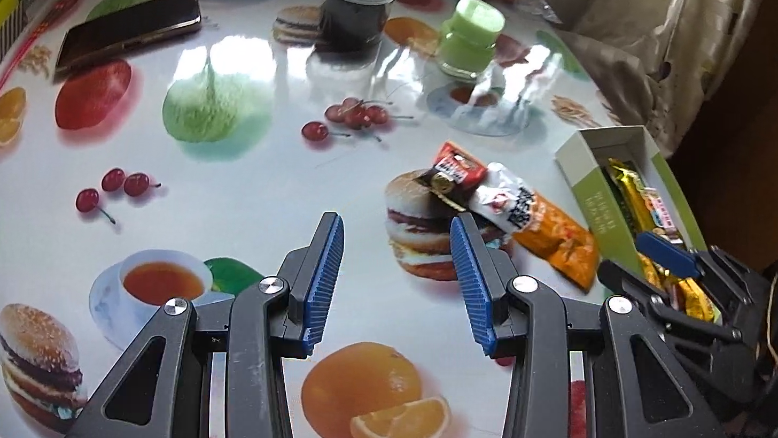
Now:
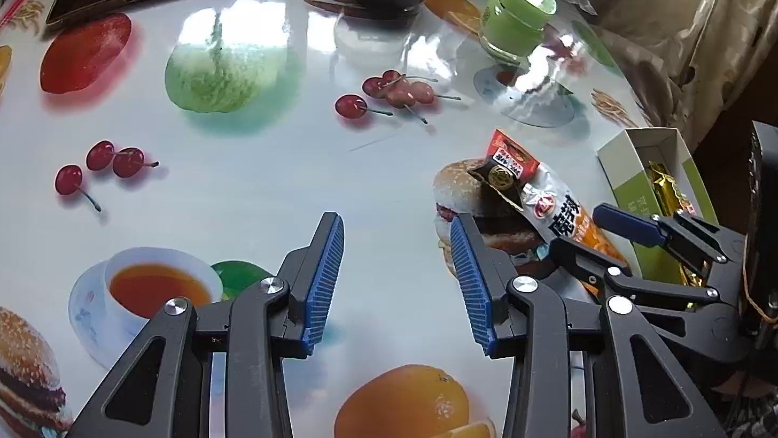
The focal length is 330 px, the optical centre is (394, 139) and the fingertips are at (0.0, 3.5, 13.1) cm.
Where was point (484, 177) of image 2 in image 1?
[428, 184]
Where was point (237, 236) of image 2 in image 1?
[225, 239]
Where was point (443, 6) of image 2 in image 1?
[403, 33]
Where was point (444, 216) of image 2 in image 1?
[394, 219]
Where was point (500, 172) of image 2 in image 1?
[441, 178]
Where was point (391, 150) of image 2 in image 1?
[349, 166]
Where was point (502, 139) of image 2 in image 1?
[449, 150]
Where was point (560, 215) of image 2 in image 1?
[516, 207]
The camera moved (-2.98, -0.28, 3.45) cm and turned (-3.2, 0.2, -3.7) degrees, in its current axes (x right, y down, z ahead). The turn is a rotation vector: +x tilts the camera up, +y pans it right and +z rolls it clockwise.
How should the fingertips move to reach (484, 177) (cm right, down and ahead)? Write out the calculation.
Same point in image 1: (428, 184)
Lens distortion: small
Without the rotation = (428, 184) rotated by (3.2, -0.2, 3.7) degrees = (424, 167)
Disparity in x = 424 - 484 = -60 px
Pixels from centre = 424 - 394 = 30 px
Depth = (focal length × move right - pixels from centre × move ahead) / disparity = (330 × (-2.98) - 30 × 3.45) / (-60) = (-983.4 - 103.5) / (-60) = -1086.9 / (-60) = 18.1 cm
Right of the camera ≈ 5.2 cm
Down from the camera ≈ 2.2 cm
Offset = (right, down, depth) - fingertips = (5.2, 2.2, 18.1) - (0.0, 3.5, 13.1) = (5.2, -1.3, 5.0) cm
Between the fingers? no
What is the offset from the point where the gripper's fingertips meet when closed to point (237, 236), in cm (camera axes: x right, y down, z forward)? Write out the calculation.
Same point in image 1: (225, 239)
Lens distortion: too large to triangulate
Depth by eye ≈ 13.1 cm
Right of the camera ≈ -7.0 cm
Down from the camera ≈ 4.4 cm
Offset = (right, down, depth) - fingertips = (-7.0, 4.4, 13.1) - (0.0, 3.5, 13.1) = (-7.0, 0.9, 0.0) cm
Between the fingers? no
